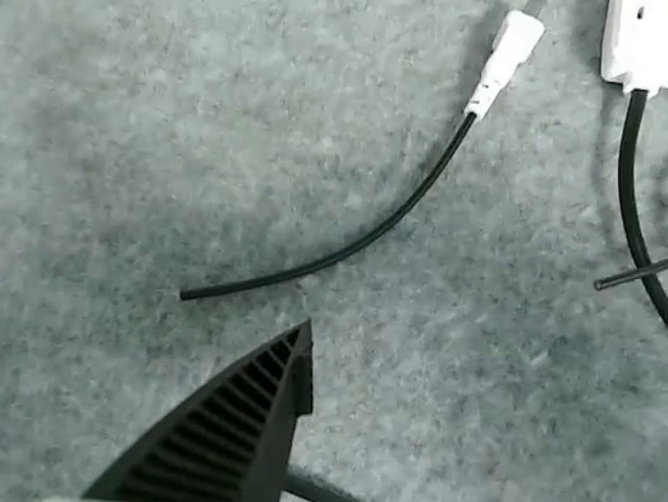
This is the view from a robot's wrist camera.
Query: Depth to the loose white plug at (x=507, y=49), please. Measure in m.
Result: It's 0.208 m away.
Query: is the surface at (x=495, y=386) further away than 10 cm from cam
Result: Yep
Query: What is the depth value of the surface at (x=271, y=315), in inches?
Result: The surface at (x=271, y=315) sits about 7.8 in away.
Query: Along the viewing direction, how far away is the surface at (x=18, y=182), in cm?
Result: About 21.6 cm from the camera.
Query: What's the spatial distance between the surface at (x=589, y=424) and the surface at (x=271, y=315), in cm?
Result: About 10.9 cm, straight-line.
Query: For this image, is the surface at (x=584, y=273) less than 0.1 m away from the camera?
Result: Nope
